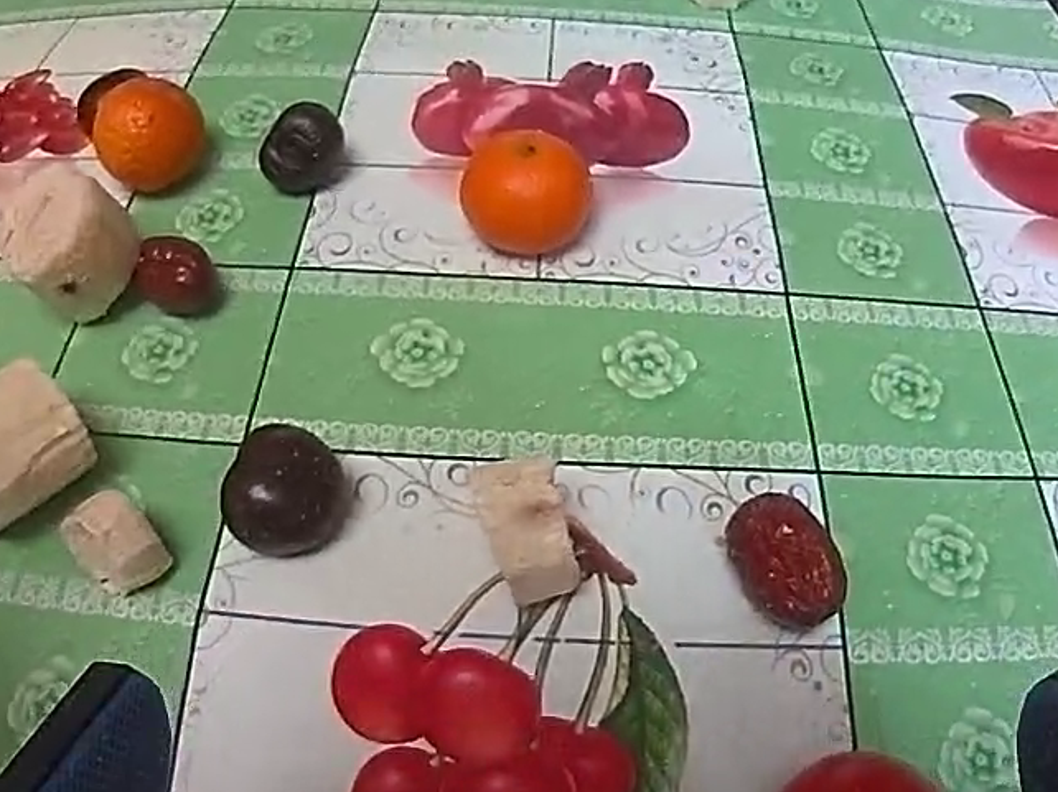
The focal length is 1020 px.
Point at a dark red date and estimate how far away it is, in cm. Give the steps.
Location: (785, 560)
Endpoints: (749, 497), (822, 624)
Span in the image = √((822 − 749)² + (624 − 497)²) = 146 px
True span ≈ 3.0 cm
Distance = focal length × true span / span in the image = 1020 × 3.0 / 146 = 21.0 cm
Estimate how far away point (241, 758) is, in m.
0.178
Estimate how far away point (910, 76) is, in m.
0.351
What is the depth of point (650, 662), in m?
0.197
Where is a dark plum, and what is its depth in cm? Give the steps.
Location: (287, 488)
Endpoints: (229, 464), (347, 523)
Span in the image = √((347 − 229)² + (523 − 464)²) = 132 px
True span ≈ 2.8 cm
Distance = focal length × true span / span in the image = 1020 × 2.8 / 132 = 21.6 cm
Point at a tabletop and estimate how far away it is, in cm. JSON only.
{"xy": [645, 303], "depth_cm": 26.5}
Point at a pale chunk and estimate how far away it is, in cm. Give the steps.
Location: (521, 532)
Endpoints: (503, 463), (554, 599)
Span in the image = √((554 − 503)² + (599 − 463)²) = 145 px
True span ≈ 2.8 cm
Distance = focal length × true span / span in the image = 1020 × 2.8 / 145 = 19.7 cm
